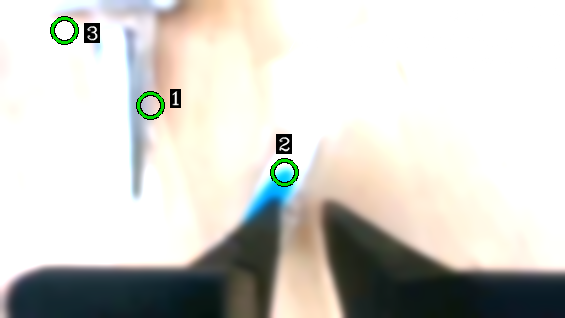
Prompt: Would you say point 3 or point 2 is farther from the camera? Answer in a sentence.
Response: The more distant is point 3.

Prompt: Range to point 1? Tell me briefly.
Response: 0.115 meters or so.

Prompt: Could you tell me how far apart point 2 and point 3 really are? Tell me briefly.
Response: Roughly 0.113 meters in a straight line.

